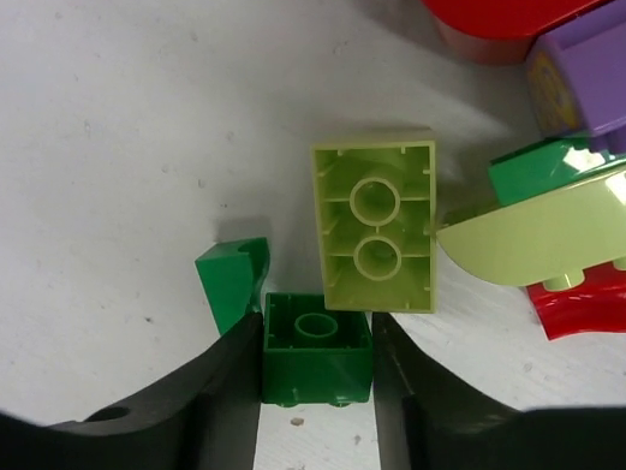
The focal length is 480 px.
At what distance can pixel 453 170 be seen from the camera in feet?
0.447

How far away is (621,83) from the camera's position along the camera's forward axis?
69mm

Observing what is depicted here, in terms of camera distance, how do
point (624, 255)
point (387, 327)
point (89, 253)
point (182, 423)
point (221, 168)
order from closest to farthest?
point (182, 423) < point (624, 255) < point (387, 327) < point (221, 168) < point (89, 253)

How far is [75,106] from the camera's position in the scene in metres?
0.162

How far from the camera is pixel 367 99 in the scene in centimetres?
13.6

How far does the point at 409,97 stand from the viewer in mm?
133

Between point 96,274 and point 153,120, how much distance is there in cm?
6.7

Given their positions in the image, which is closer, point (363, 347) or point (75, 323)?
point (363, 347)

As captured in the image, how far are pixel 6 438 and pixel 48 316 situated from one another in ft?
0.602

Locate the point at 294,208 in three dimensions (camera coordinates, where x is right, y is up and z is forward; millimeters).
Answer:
(-6, 8, 154)

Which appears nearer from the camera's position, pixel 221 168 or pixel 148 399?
pixel 148 399

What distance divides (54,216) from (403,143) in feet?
0.443

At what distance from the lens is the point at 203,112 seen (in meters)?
0.151

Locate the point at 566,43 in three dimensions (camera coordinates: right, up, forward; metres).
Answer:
(0.043, 0.033, 0.080)

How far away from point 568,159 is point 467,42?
0.106 ft

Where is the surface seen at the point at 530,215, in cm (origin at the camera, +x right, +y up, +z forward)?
(4.8, 0.4, 10.3)

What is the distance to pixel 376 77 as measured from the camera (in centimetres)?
13.4

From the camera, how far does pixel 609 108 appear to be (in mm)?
70

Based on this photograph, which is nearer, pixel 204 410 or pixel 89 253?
pixel 204 410

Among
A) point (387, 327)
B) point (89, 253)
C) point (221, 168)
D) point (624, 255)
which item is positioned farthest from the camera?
point (89, 253)

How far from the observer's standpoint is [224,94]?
14.7 centimetres

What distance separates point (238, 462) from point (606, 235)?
9.3 cm

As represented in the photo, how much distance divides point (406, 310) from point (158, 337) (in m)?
0.106
